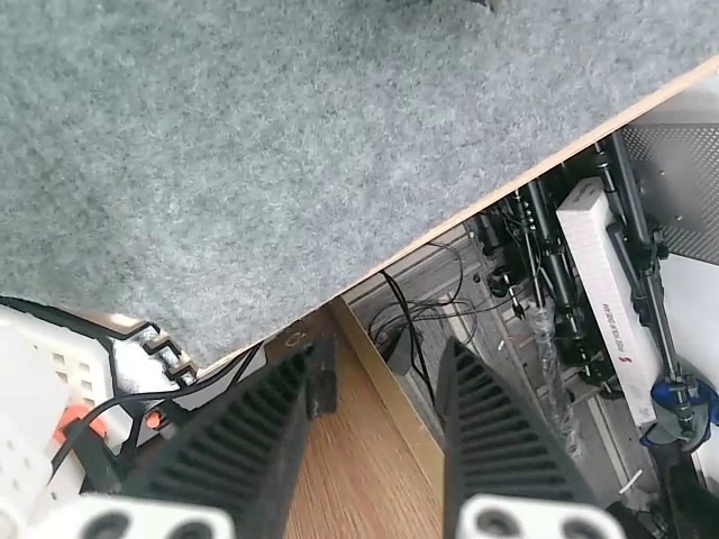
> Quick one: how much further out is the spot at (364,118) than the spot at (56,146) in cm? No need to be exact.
4 cm
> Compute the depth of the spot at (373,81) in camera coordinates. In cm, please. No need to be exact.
24 cm
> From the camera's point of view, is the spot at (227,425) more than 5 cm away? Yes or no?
yes
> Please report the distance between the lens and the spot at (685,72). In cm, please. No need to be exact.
29 cm
